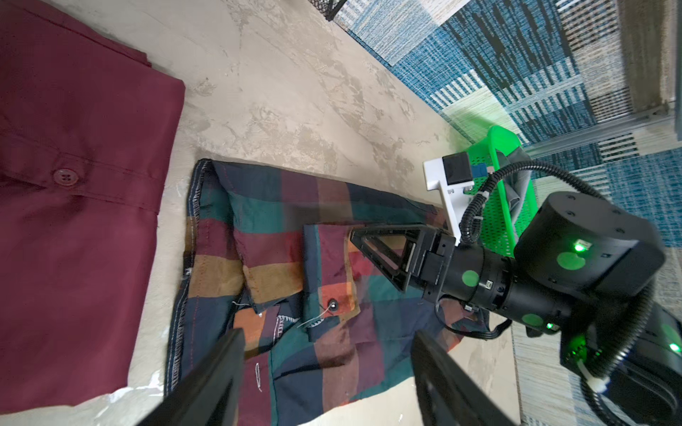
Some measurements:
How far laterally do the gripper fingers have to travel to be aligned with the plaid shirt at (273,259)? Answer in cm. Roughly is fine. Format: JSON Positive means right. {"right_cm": -6}
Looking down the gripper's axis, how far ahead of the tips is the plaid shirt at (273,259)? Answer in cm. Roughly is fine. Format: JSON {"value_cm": 15}
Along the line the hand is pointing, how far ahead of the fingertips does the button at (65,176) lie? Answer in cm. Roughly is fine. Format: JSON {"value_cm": 10}
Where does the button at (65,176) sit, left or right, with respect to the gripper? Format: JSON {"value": "left"}
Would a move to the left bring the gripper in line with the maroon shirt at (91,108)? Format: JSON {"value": true}
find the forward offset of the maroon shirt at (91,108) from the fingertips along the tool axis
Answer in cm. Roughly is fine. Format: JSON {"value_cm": 13}
